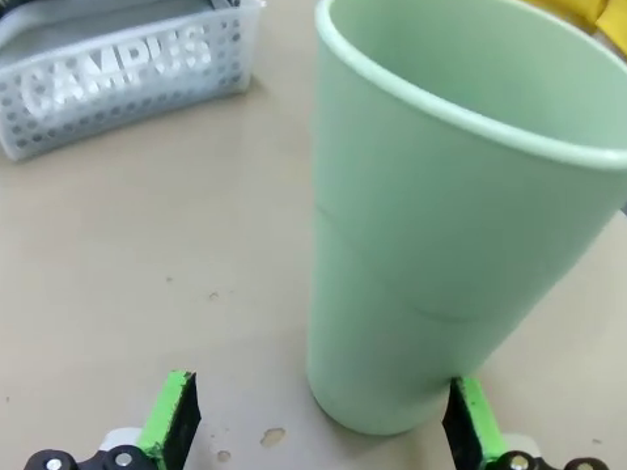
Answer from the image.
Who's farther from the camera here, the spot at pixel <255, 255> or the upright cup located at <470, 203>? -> the spot at pixel <255, 255>
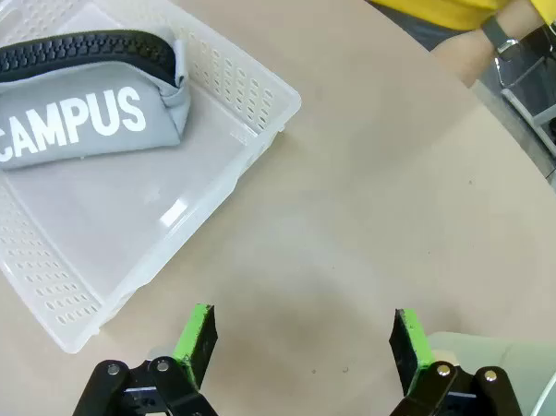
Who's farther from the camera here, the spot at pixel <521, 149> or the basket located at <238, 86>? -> the spot at pixel <521, 149>
